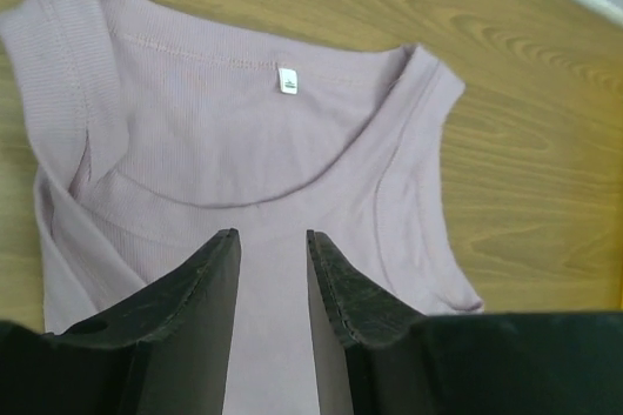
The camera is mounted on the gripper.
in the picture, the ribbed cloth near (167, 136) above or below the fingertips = above
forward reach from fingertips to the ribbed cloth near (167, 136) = 100 mm
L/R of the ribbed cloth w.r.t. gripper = left
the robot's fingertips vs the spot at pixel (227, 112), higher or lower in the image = lower
